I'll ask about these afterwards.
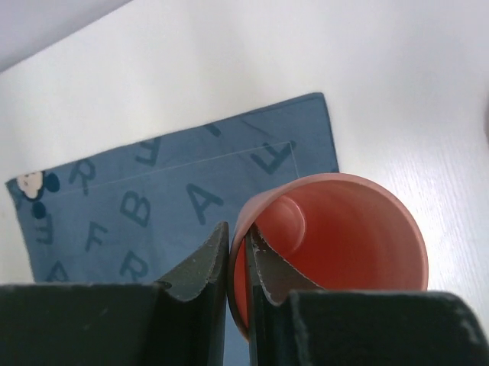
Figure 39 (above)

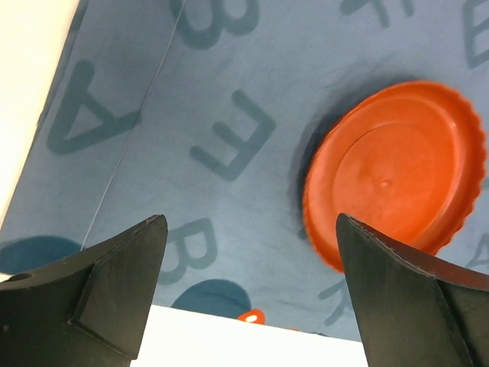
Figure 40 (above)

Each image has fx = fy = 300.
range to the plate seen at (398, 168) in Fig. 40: 0.263 m
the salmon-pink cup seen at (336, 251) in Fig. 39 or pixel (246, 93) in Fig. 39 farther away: pixel (246, 93) in Fig. 39
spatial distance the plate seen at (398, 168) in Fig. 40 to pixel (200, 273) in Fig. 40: 0.194 m
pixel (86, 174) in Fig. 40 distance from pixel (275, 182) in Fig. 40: 0.134 m
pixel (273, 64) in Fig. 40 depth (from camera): 0.207 m
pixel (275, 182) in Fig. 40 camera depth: 0.235 m
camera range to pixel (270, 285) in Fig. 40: 0.265 m
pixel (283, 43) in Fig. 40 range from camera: 0.204 m
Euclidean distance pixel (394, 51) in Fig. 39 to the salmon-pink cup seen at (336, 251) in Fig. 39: 0.268 m
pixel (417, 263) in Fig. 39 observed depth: 0.148 m
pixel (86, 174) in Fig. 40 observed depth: 0.194 m
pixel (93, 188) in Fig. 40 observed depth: 0.198 m
